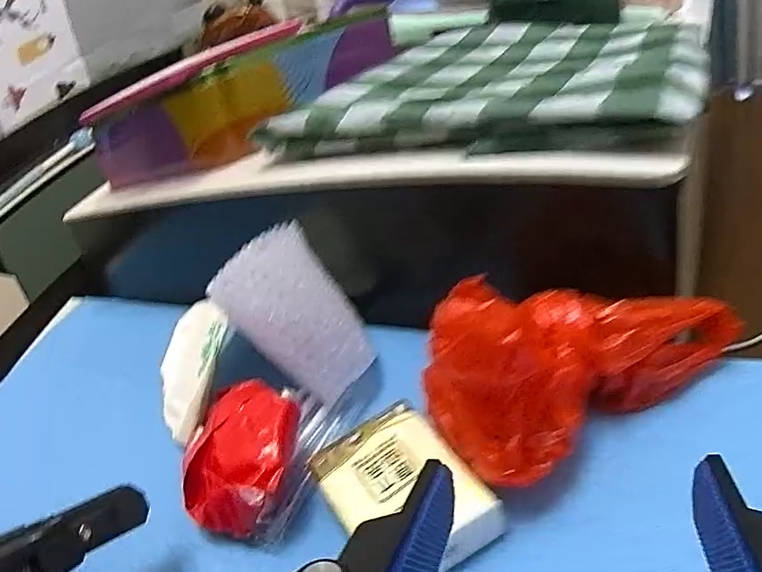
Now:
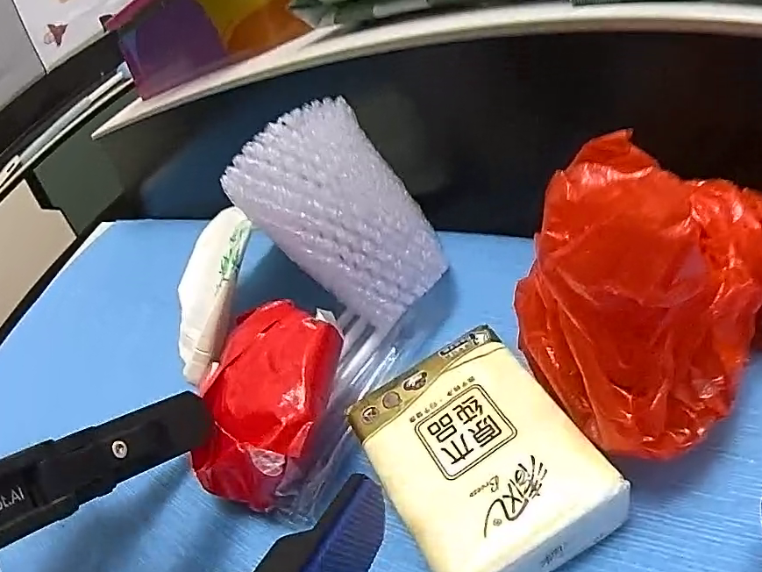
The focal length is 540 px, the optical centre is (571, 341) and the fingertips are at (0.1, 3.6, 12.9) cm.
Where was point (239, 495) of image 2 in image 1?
[226, 526]
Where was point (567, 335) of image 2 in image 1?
[454, 405]
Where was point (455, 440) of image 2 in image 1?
[383, 477]
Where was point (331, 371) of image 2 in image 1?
[294, 433]
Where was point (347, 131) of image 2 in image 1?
[300, 249]
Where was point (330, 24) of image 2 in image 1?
[280, 152]
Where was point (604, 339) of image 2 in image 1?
[475, 407]
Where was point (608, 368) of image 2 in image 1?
[481, 426]
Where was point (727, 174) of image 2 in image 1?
[578, 279]
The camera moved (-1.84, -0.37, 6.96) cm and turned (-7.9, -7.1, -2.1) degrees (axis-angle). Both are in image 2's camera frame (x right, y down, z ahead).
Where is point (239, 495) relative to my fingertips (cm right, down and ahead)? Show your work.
Same point in image 1: (226, 526)
Lens distortion: too large to triangulate
Estimated depth ≈ 15.1 cm
Right of the camera ≈ -11.1 cm
Down from the camera ≈ 5.2 cm
From the fingertips = (right, down, depth) − fingertips = (-11.1, 5.2, 15.1) − (0.1, 3.6, 12.9) = (-11.2, 1.6, 2.2) cm
Between the fingers? no
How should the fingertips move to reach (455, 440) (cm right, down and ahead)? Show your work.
Same point in image 1: (383, 477)
Lens distortion: too large to triangulate
Estimated depth ≈ 14.1 cm
Right of the camera = (x − centre x) × depth / focal length = (455 − 571) × 14.1 / 540 = -3.0 cm
Down from the camera = (y − centre y) × depth / focal length = (440 − 341) × 14.1 / 540 = 2.6 cm
From the fingertips = (right, down, depth) − fingertips = (-3.0, 2.6, 14.1) − (0.1, 3.6, 12.9) = (-3.1, -1.0, 1.2) cm
Between the fingers? maybe
